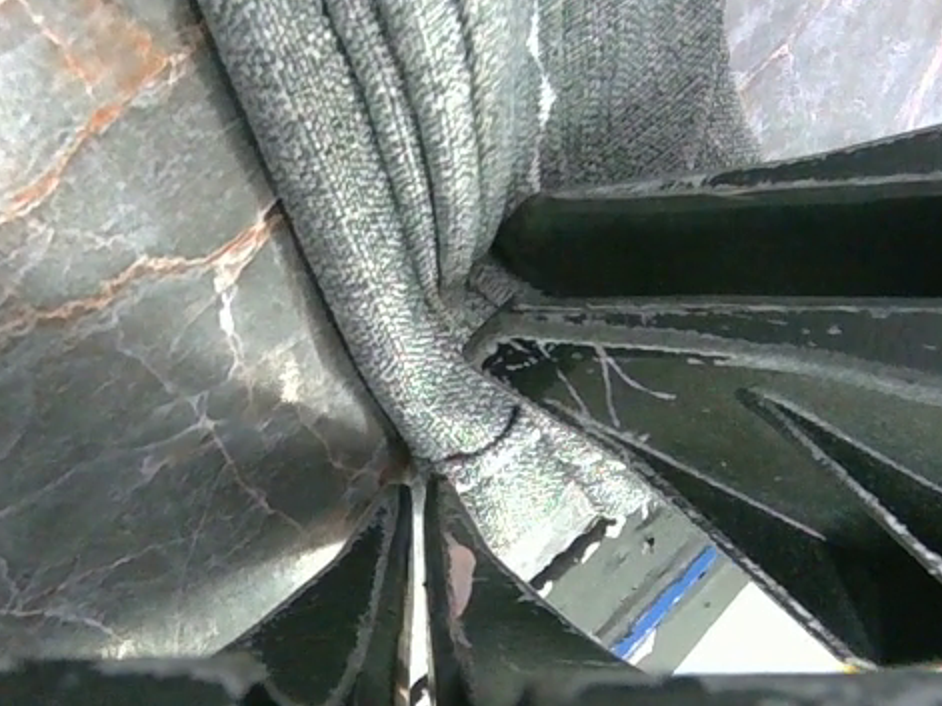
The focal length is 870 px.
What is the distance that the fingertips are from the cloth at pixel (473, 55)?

Approximately 74 millimetres.

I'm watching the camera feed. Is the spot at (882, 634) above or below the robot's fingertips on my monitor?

Below.

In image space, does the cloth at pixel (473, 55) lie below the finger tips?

No.

